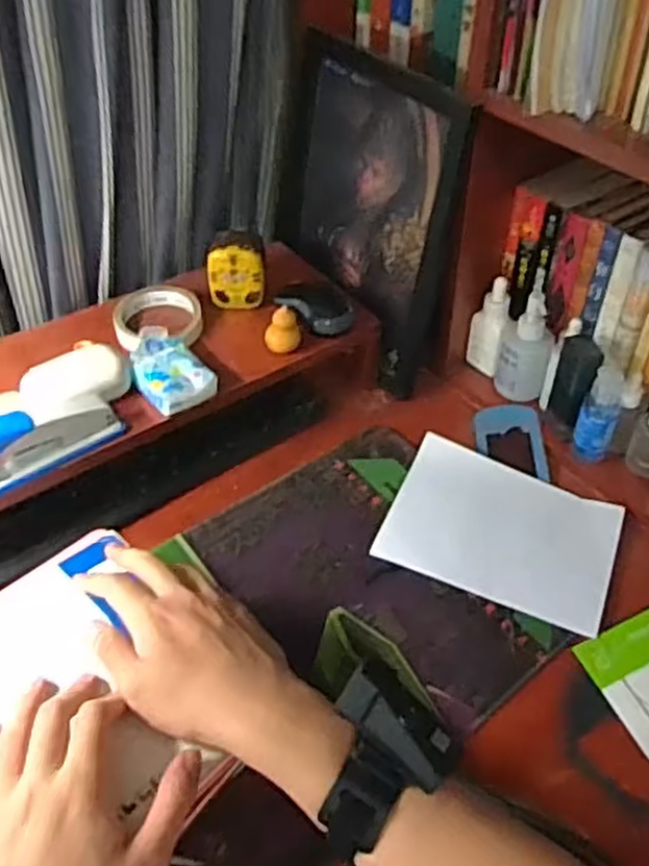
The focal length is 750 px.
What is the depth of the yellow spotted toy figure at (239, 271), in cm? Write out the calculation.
Opposite edges: (235, 230), (235, 311)
True size ≈ 8.4 cm
Size in the image = 311 - 230 = 81 px
Distance from the camera = focal length · true size / size in the image = 750 · 8.4 / 81 = 77.8 cm
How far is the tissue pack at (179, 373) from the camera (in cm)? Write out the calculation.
Opposite edges: (140, 336), (207, 401)
True size ≈ 8.6 cm
Size in the image = √((207 - 140)² + (401 - 336)²) = 93 px
Distance from the camera = focal length · true size / size in the image = 750 · 8.6 / 93 = 69.4 cm
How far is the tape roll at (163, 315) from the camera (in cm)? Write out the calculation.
Opposite edges: (111, 318), (203, 318)
True size ≈ 9.3 cm
Size in the image = 203 - 111 = 92 px
Distance from the camera = focal length · true size / size in the image = 750 · 9.3 / 92 = 75.8 cm
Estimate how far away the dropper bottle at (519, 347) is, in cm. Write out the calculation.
Opposite edges: (541, 275), (510, 401)
True size ≈ 13.9 cm
Size in the image = √((541 - 510)² + (401 - 275)²) = 130 px
Distance from the camera = focal length · true size / size in the image = 750 · 13.9 / 130 = 80.2 cm
